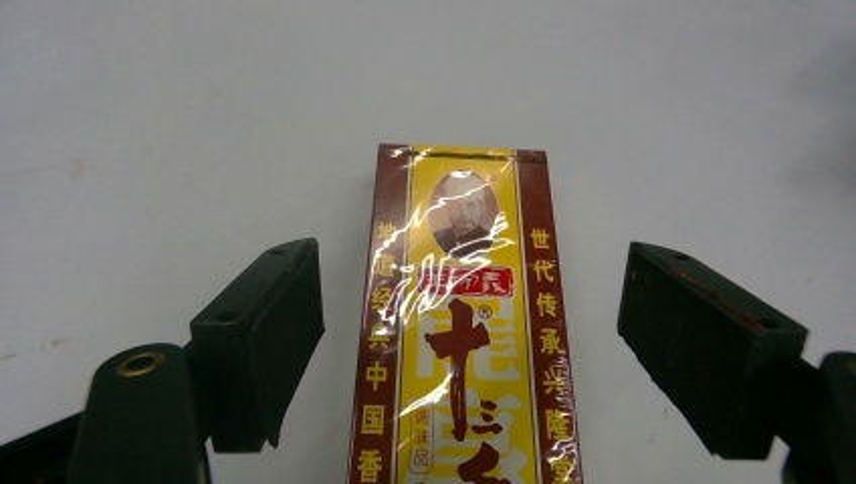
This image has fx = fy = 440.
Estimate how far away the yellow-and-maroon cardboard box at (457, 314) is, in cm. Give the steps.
Real span ≈ 5.6 cm
Endpoints: (364, 314), (562, 314)
Span in the image = 562 - 364 = 198 px
Distance from the camera = focal length × real span / span in the image = 440 × 5.6 / 198 = 12.4 cm
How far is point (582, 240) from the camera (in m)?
0.164
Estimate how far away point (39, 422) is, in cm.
13.0
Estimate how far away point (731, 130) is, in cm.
19.1
